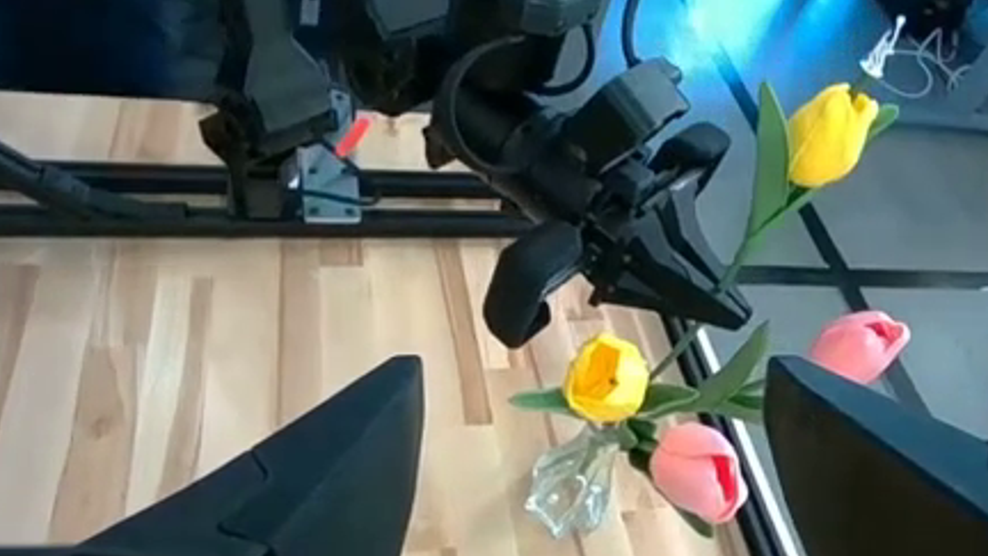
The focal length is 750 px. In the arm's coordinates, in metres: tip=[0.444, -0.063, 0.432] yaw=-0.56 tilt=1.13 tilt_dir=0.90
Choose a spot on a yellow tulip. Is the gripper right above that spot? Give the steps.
Yellow tulip: at (604, 390)
Going straight down, the gripper lands: below the picture
Gap right in the picture ≈ 0.047 m
Gap up in the picture ≈ 0.106 m
Picture right, in the arm's axes = (cos(yaw), sin(yaw)) = (cos(-0.56), sin(-0.56)) = (0.847, -0.531)
Picture up, in the arm's axes = (-sin(yaw), cos(yaw)) = (0.531, 0.847)
Move = gap right × picture right + gap up × picture up = 0.047 × (0.847, -0.531) + 0.106 × (0.531, 0.847) = (0.096, 0.065) m
Target = tip + move = (0.444, -0.063) + (0.096, 0.065) = (0.540, 0.002) m
Length of the move = √(0.096² + 0.065²) = 0.116 m
Lined up (within 0.02 m)? 0.116 ≥ 0.02, so no
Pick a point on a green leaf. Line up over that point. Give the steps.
Green leaf: at (726, 380)
Going straight down, the gripper lands: below the picture
Gap right in the picture ≈ 0.138 m
Gap up in the picture ≈ 0.171 m
Picture right, in the arm's axes = (cos(yaw), sin(yaw)) = (cos(-0.56), sin(-0.56)) = (0.847, -0.531)
Picture up, in the arm's axes = (-sin(yaw), cos(yaw)) = (0.531, 0.847)
Move = gap right × picture right + gap up × picture up = 0.138 × (0.847, -0.531) + 0.171 × (0.531, 0.847) = (0.208, 0.072) m
Target = tip + move = (0.444, -0.063) + (0.208, 0.072) = (0.652, 0.009) m
Length of the move = √(0.208² + 0.072²) = 0.220 m
Already lined up (within 0.02 m)? 0.220 ≥ 0.02, so no
